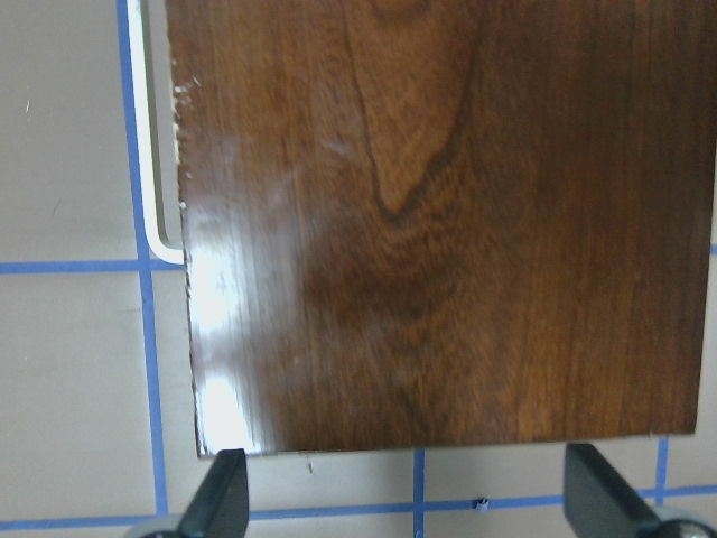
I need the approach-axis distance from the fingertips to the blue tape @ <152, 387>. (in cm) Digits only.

29.8

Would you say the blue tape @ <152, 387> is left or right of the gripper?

left

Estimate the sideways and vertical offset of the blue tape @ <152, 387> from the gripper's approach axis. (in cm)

left 20.2, down 8.1

